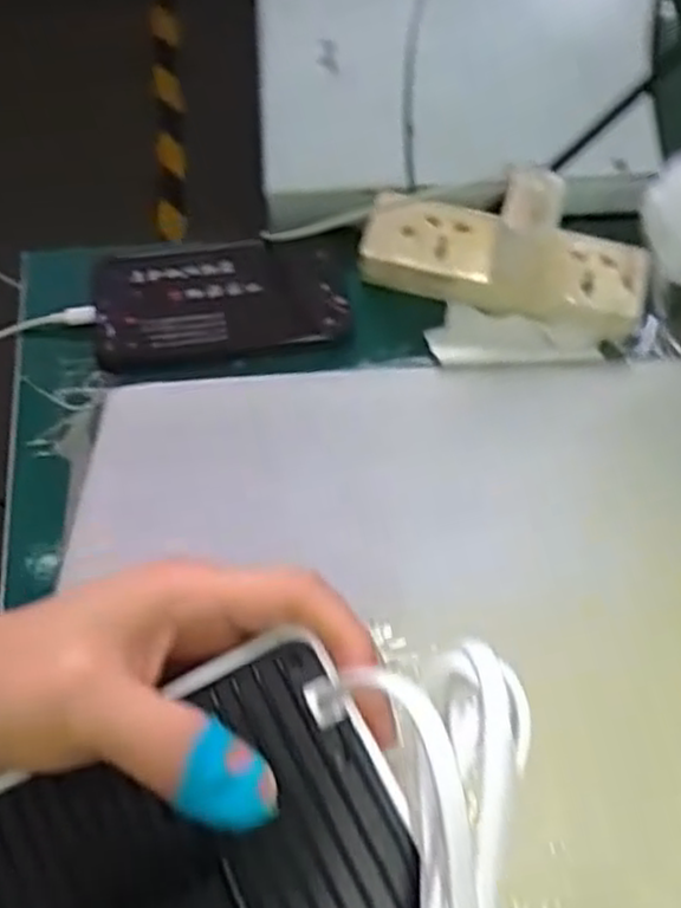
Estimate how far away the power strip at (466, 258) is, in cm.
53.2
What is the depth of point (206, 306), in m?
0.535
